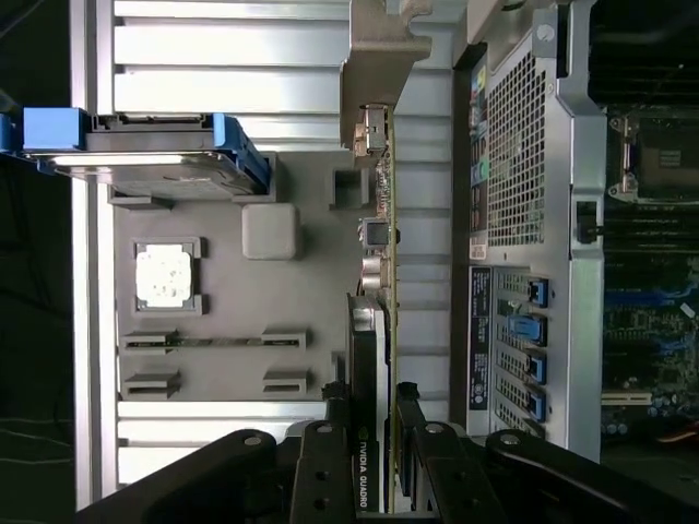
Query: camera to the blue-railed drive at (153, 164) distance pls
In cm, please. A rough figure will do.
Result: 22
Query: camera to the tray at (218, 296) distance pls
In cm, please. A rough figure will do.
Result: 36
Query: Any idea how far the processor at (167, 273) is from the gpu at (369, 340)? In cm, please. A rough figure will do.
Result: 25
